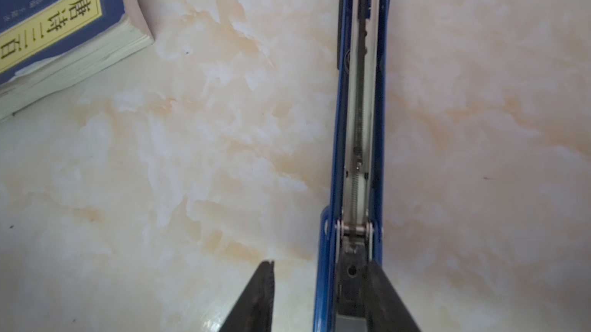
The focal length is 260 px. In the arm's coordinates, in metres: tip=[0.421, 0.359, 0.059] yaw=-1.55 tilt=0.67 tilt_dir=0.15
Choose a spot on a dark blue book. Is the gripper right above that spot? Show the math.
Dark blue book: at (31, 7)
Going straight down, the gripper lands at: (319, 256)
Gap right in the picture ≈ -0.182 m
Gap up in the picture ≈ 0.136 m
Picture right, in the arm's axes = (cos(yaw), sin(yaw)) = (cos(-1.55), sin(-1.55)) = (0.021, -1.000)
Picture up, in the arm's axes = (-sin(yaw), cos(yaw)) = (1.000, 0.021)
Move = gap right × picture right + gap up × picture up = -0.182 × (0.021, -1.000) + 0.136 × (1.000, 0.021) = (0.132, 0.185) m
Goal = tip + move = (0.421, 0.359) + (0.132, 0.185) = (0.553, 0.544) m
Length of the move = √(0.132² + 0.185²) = 0.227 m
Lined up (within 0.02 m)? 0.227 ≥ 0.02, so no
